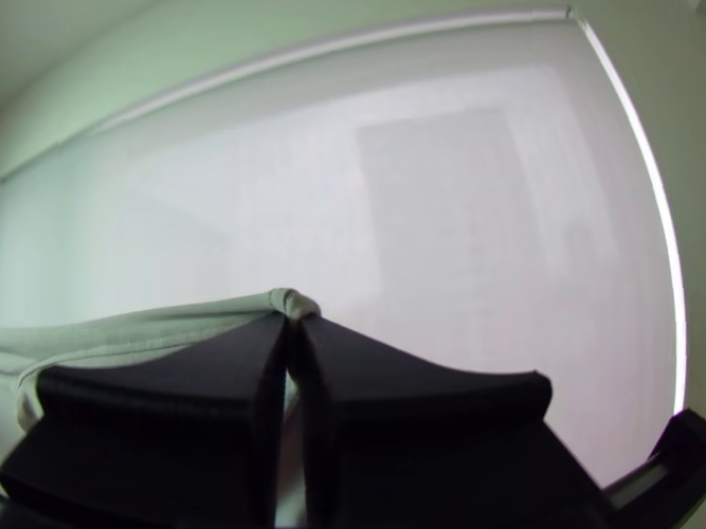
Estimate depth: the surface at <365, 146>. (in millimetres) Number only.
625
Give an estimate of the distance between the surface at <170, 172> and the surface at <510, 94>. (in millimetres) Number only.
710
How far does the camera sit from the surface at <400, 188>, in millimetres? Number only.
607
Checking: how far is the surface at <365, 146> from the surface at <400, 47>, in millimetres? Number only.
242
what depth is the surface at <400, 47> at
(in millimetres) Number only.
640
Give me the range from the camera to the surface at <368, 56>. (in millimetres) Number only.
647
How far away from the viewer does the surface at <170, 172> sit, in millimetres? Number only.
677
Now find how far the surface at <212, 265> is from the surface at <400, 188>. (in millimetres) Number only.
366
